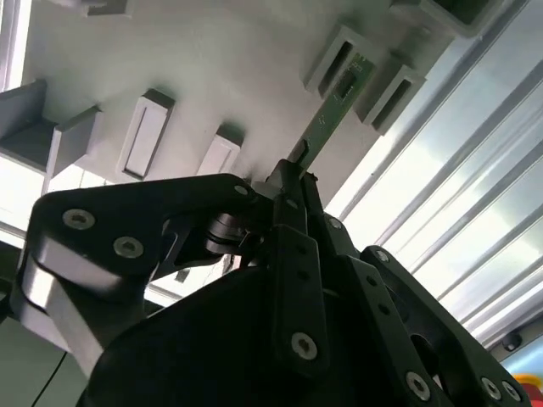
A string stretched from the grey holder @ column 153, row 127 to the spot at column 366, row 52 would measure 12.9 cm.
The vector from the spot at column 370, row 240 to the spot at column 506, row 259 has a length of 10.9 cm.
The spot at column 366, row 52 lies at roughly 18.3 cm from the camera.
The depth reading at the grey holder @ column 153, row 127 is 20.0 cm.
